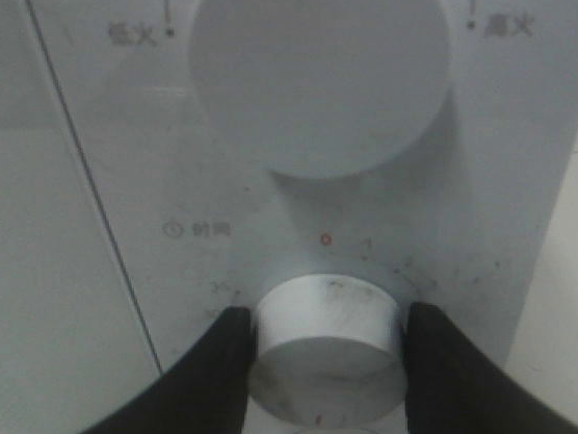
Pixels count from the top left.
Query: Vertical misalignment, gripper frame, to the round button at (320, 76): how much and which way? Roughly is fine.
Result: Approximately 0.06 meters up.
